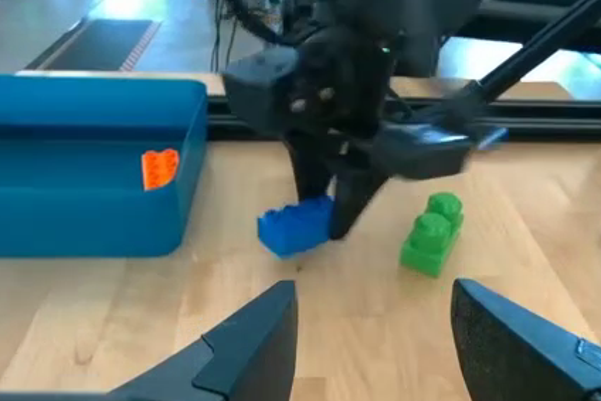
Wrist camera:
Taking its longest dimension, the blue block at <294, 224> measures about 0.051 metres.
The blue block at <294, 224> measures 0.034 metres across.
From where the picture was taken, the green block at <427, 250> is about 0.339 metres away.
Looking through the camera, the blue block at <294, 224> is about 0.325 metres away.
